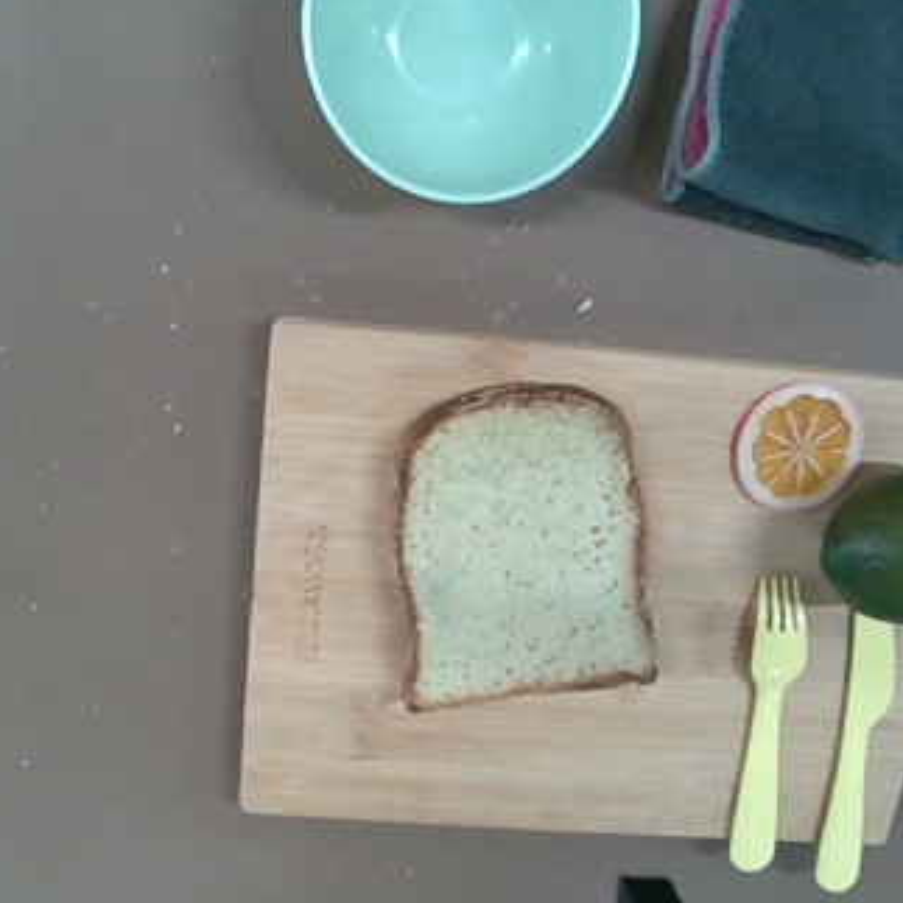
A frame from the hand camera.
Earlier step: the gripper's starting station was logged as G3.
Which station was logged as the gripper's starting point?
The gripper's starting station was logged as G3.
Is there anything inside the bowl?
No, it's empty.
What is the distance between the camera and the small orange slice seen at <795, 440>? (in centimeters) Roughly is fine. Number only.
47
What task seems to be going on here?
It looks like food items and cutlery are being arranged or picked up on a wooden board.
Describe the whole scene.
A wooden board on a brownish-grey surface holds a slice of bread, a small orange slice, a dark green rounded item, and a yellow fork and knife. Above the board are an empty mint green bowl and a folded dark grey cloth with a pink edge. Small pale crumbs are scattered over the surface.
